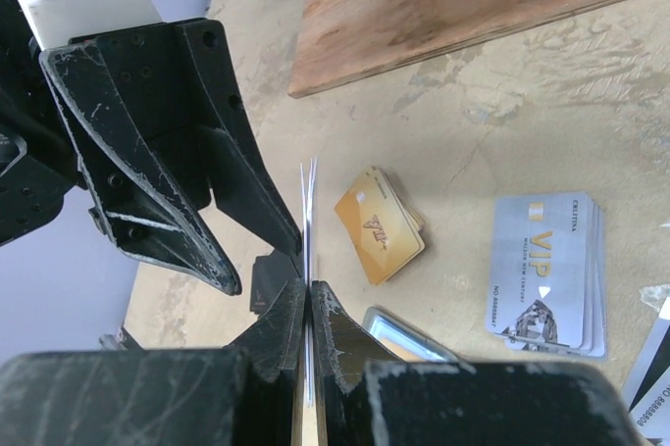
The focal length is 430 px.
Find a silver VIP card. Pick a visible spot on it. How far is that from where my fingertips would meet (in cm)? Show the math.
Where the fingertips would meet: pixel (310, 292), depth ≈ 14.8 cm
Silver VIP card: pixel (542, 235), depth ≈ 24.9 cm
Ahead = object depth - fingertip depth = 24.9 - 14.8 = 10.1 cm
Right of the fingertips ≈ 13.5 cm
Down from the fingertips ≈ -1.5 cm
Total distance = sqrt(ahead^2 + right^2 + down^2) = sqrt(10.1^2 + 13.5^2 + (-1.5)^2) = 16.9 cm
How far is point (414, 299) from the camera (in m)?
0.323
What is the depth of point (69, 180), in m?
0.270
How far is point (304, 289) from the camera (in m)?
0.127
